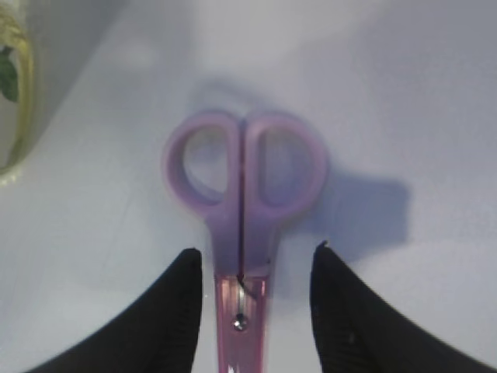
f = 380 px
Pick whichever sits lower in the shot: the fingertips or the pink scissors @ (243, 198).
the fingertips
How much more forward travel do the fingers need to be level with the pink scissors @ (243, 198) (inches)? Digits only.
0.7
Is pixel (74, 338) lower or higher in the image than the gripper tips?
lower
